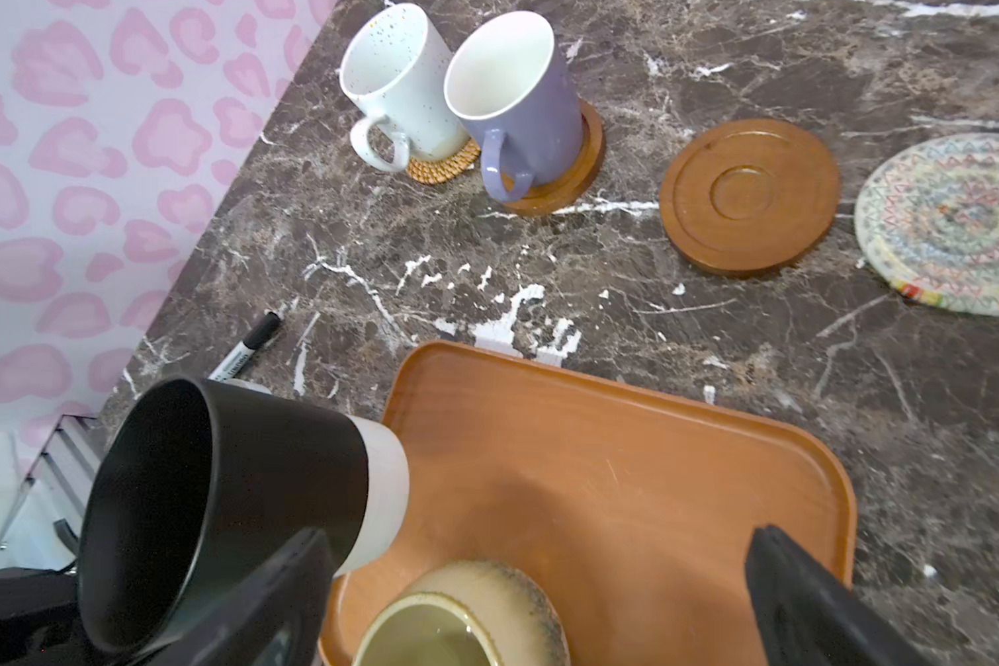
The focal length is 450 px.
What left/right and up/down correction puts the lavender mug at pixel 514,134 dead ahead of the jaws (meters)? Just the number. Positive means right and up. -0.010, 0.043
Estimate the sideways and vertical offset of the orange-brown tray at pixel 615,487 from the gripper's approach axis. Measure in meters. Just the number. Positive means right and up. 0.053, -0.134
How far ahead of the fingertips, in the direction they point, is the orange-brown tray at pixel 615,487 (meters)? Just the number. 0.135
